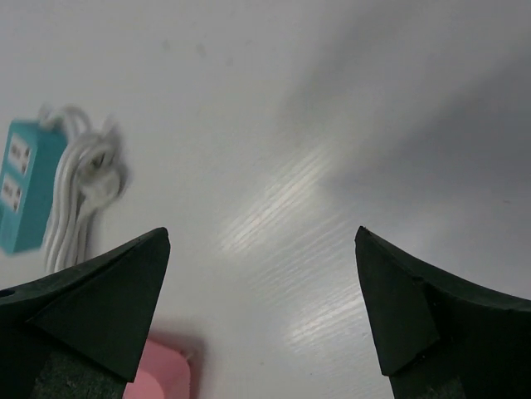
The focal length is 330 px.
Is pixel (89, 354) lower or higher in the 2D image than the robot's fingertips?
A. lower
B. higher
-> A.
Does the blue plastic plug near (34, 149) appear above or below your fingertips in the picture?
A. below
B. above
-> B.
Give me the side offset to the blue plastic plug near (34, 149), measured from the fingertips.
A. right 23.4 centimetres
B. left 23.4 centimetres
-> B.
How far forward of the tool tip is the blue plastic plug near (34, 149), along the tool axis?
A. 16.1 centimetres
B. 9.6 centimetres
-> A.
